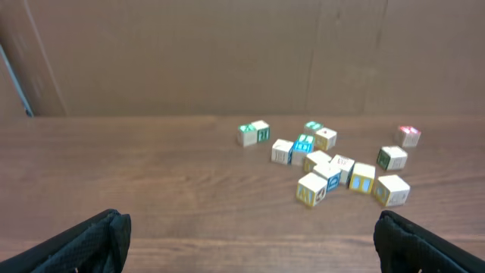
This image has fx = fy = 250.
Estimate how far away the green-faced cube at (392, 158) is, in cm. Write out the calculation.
True span ≈ 3.8 cm
Endpoints: (392, 146), (392, 169)
Span in the image = 169 − 146 = 23 px
Distance from the camera = focal length × true span ÷ span in the image = 250 × 3.8 ÷ 23 = 41.3 cm
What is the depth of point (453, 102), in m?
0.62
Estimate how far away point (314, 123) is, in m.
0.51
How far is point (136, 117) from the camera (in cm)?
61.8
